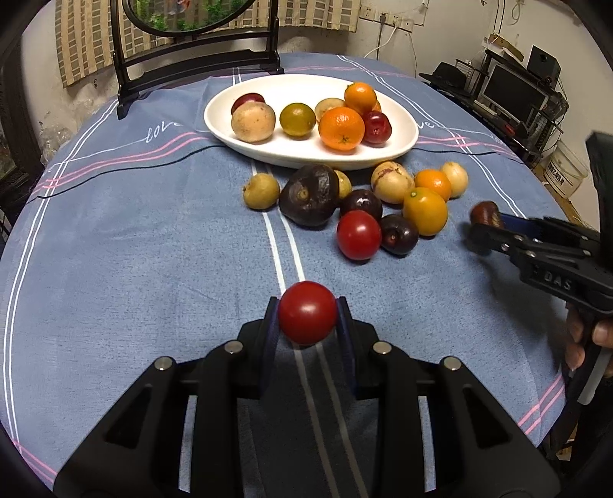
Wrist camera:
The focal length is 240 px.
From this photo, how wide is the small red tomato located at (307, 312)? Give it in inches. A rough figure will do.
1 in
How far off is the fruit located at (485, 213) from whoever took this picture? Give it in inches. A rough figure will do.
6 in
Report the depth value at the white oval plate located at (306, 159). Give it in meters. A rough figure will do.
0.17 m
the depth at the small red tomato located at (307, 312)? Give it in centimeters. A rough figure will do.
10 cm
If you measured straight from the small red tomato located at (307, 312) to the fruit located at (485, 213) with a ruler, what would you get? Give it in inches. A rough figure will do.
7 in
